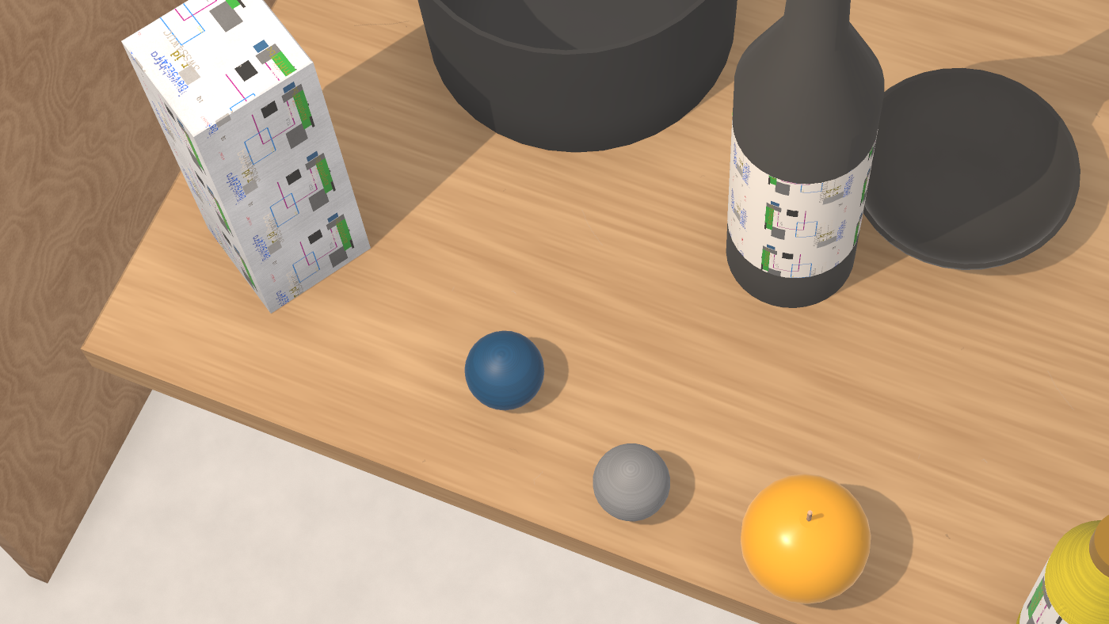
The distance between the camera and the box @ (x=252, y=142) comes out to one hundred two centimetres.
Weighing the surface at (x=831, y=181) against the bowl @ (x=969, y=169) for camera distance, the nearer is the surface at (x=831, y=181).
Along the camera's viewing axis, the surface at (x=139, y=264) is one hundred twenty centimetres out.
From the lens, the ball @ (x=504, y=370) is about one hundred eleven centimetres away.
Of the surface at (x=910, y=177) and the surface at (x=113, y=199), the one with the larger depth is the surface at (x=113, y=199).
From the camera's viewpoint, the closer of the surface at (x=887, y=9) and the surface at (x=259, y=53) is the surface at (x=259, y=53).
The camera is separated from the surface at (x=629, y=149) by one hundred twenty-one centimetres.
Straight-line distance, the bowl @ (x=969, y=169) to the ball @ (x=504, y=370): thirty-one centimetres.
